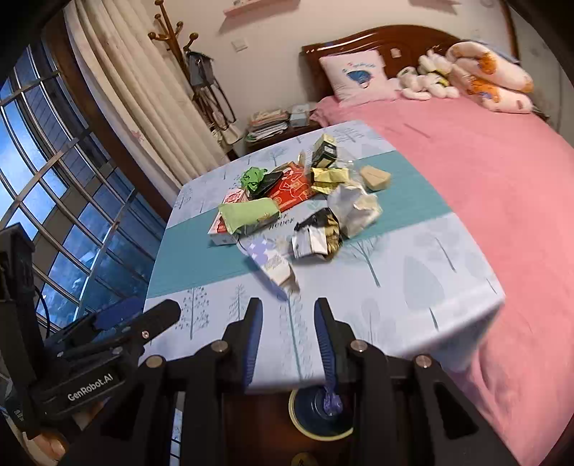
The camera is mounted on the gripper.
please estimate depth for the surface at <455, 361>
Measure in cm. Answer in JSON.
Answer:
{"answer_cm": 29.1}
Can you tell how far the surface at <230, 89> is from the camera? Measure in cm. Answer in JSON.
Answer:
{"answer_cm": 114.9}
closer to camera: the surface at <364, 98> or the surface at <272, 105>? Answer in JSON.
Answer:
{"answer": "surface at <364, 98>"}
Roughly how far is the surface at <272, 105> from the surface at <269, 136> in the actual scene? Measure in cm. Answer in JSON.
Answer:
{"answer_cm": 36.5}
